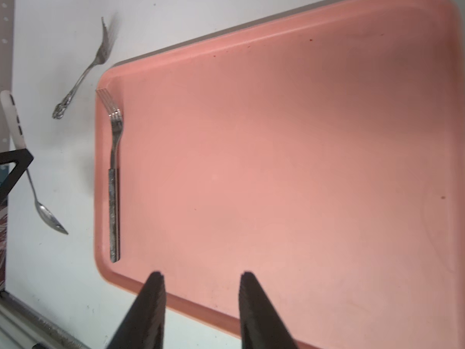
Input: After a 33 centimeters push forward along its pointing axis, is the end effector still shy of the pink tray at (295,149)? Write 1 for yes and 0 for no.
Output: 0
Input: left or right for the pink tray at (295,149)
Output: Right, I think.
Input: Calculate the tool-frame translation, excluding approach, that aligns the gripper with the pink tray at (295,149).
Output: You'd move 8.2 centimeters to the right and 2.2 centimeters down.
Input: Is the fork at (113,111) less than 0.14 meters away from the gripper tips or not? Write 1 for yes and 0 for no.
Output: 0
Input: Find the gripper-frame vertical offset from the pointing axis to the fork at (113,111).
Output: The up/down move of the end effector in its own frame that lines it up with the fork at (113,111) is 4.0 centimeters down.
